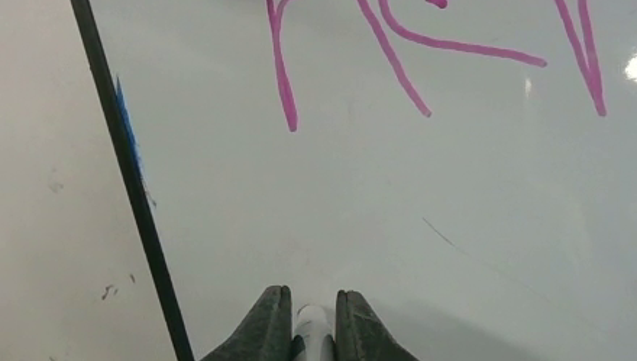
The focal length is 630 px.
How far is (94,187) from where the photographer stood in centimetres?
36.3

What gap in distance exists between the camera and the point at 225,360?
0.318 feet

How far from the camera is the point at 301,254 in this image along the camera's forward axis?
0.181 m

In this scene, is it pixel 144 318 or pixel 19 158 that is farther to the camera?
pixel 19 158

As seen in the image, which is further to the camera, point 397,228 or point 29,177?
point 29,177

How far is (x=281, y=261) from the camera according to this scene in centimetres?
18.3

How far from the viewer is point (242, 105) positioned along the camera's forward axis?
18.1 cm

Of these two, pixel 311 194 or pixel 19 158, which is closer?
pixel 311 194

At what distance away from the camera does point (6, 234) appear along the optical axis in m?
0.369

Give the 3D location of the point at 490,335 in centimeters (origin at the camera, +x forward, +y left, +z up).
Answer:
(17.0, -4.7, -4.3)

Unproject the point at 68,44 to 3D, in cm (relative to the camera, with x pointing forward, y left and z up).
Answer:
(42.3, 16.5, 8.9)

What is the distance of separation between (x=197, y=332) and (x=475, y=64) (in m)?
0.113

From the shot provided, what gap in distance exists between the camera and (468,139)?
167mm

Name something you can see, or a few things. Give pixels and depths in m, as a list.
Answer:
- word [400, 31]: 0.169 m

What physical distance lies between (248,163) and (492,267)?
7.4 cm

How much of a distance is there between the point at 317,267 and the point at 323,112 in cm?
4.4

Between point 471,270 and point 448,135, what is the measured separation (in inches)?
1.46

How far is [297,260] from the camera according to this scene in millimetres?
182
